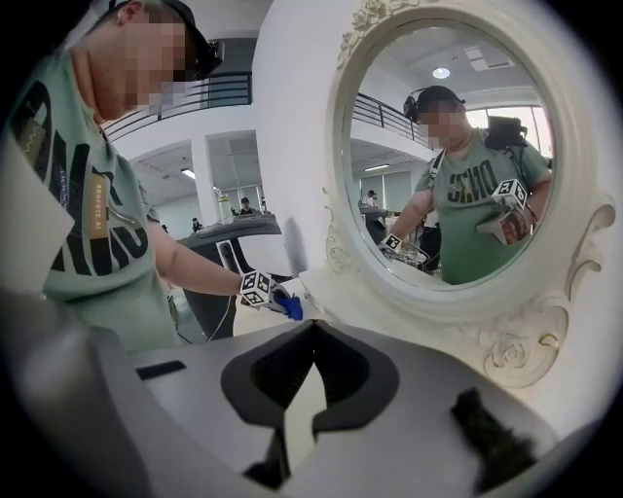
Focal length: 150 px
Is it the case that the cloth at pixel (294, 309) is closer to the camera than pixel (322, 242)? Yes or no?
Yes.

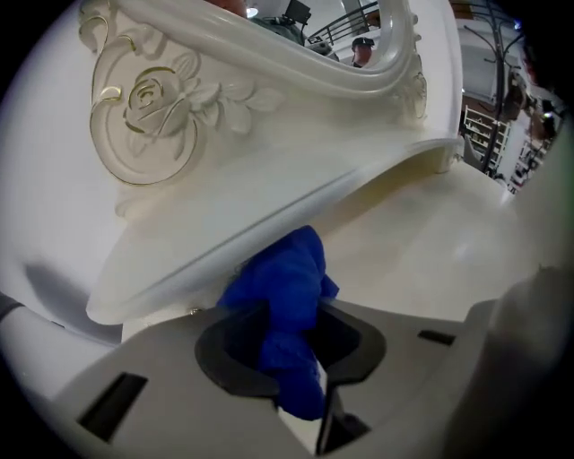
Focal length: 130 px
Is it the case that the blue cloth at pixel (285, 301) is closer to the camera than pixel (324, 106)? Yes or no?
Yes.

